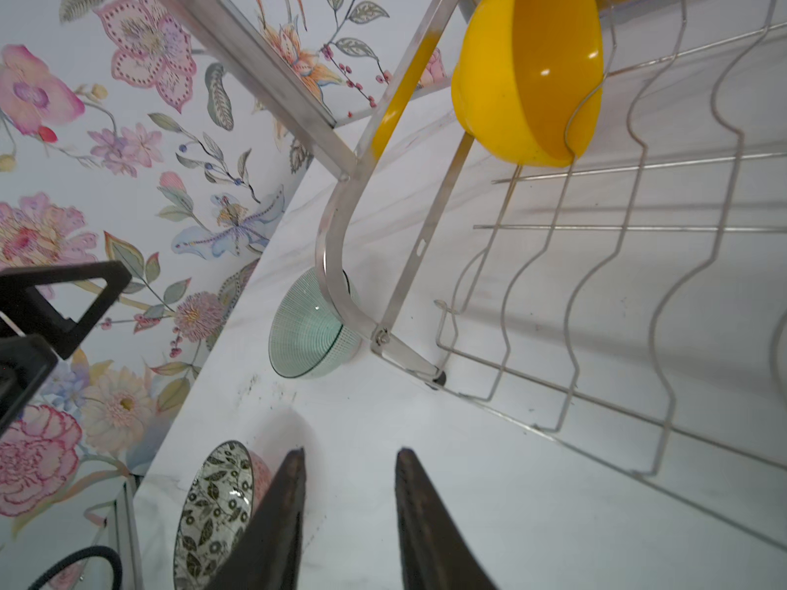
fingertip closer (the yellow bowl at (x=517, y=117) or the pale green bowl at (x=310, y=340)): yellow bowl
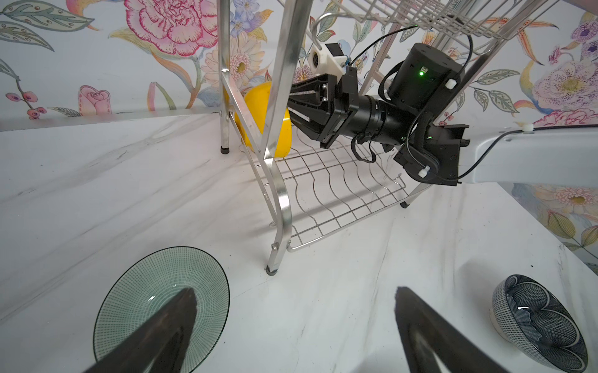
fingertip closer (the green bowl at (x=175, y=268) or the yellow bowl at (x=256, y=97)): green bowl
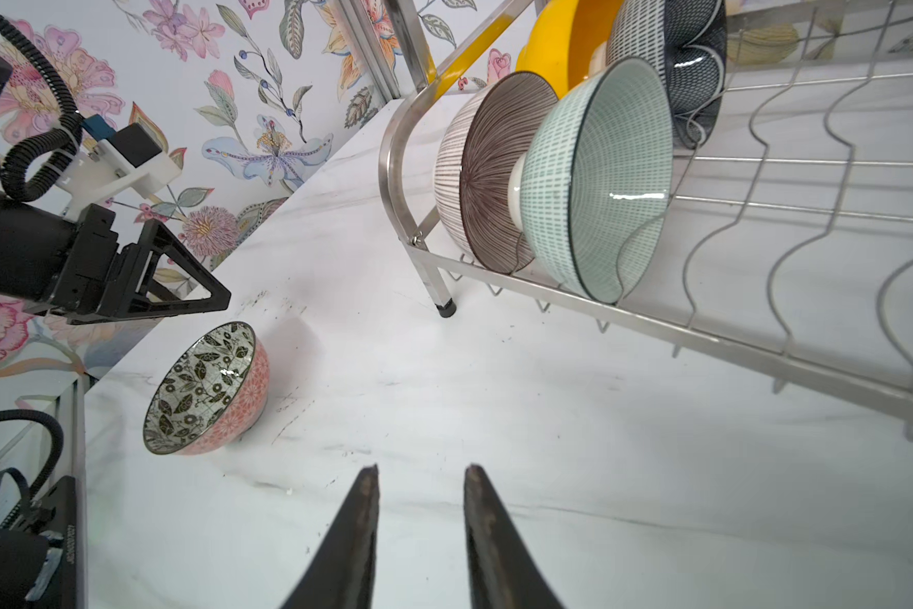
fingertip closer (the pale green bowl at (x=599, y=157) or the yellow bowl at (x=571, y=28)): pale green bowl
